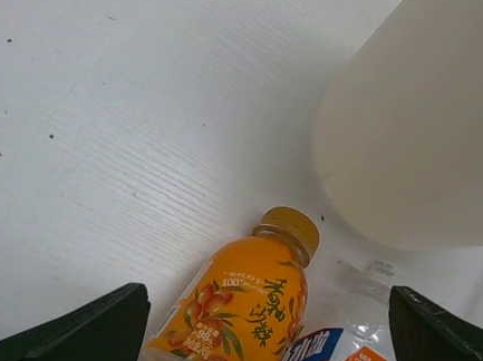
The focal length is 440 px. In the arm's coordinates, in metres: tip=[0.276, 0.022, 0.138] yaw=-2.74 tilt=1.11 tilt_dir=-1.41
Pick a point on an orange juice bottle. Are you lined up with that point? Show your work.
Orange juice bottle: at (221, 342)
Going straight down, the gripper lands at: (211, 302)
Offset right in the picture ≈ 0.003 m
Offset up in the picture ≈ -0.019 m
Picture right, in the arm's axes = (cos(yaw), sin(yaw)) = (cos(-2.74), sin(-2.74)) = (-0.920, -0.391)
Picture up, in the arm's axes = (-sin(yaw), cos(yaw)) = (0.391, -0.920)
Move = offset right × picture right + offset up × picture up = 0.003 × (-0.920, -0.391) + (-0.019) × (0.391, -0.920) = (-0.010, 0.016) m
New position = tip + move = (0.276, 0.022) + (-0.010, 0.016) = (0.266, 0.038) m
Length of the move = √((-0.010)² + 0.016²) = 0.019 m
Lined up (within 0.02 m)? 0.019 < 0.02, so yes
